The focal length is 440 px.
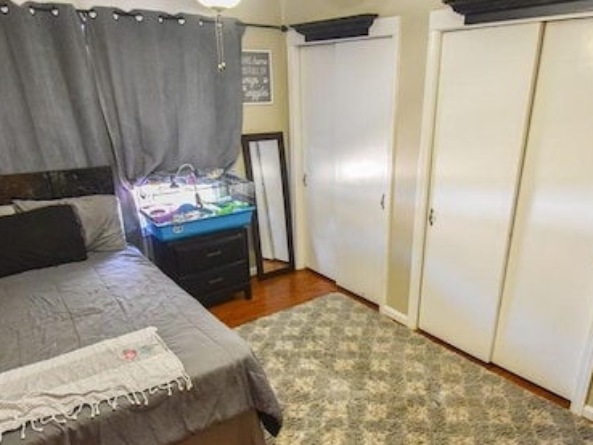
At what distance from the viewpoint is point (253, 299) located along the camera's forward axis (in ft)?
11.8

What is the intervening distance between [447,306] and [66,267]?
7.74ft

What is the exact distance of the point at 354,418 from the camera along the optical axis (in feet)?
7.22

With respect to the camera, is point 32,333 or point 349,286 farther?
point 349,286

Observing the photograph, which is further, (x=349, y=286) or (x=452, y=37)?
(x=349, y=286)

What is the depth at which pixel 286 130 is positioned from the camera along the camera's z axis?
12.8ft

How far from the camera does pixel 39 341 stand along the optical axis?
1.91 m

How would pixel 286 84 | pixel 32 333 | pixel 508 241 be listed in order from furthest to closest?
pixel 286 84 > pixel 508 241 > pixel 32 333

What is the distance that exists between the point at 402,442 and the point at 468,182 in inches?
58.6

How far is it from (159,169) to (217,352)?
198 centimetres

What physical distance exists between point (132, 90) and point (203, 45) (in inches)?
24.0

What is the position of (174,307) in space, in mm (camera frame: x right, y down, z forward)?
(-581, 419, 2148)

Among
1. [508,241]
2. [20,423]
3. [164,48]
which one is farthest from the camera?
[164,48]

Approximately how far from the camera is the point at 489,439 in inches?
79.0

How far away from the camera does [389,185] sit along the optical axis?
3061mm

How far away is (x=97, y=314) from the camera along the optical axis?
6.97 ft

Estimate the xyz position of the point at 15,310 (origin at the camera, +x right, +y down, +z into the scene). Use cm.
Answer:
(-133, 43, 218)

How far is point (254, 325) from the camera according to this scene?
3.16 m

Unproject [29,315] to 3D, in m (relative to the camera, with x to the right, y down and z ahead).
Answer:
(-1.24, 0.45, 2.13)

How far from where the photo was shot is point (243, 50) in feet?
11.9

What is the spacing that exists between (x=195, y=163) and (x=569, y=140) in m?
2.52

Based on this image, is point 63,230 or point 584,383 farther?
point 63,230

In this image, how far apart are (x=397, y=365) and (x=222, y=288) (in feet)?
4.89
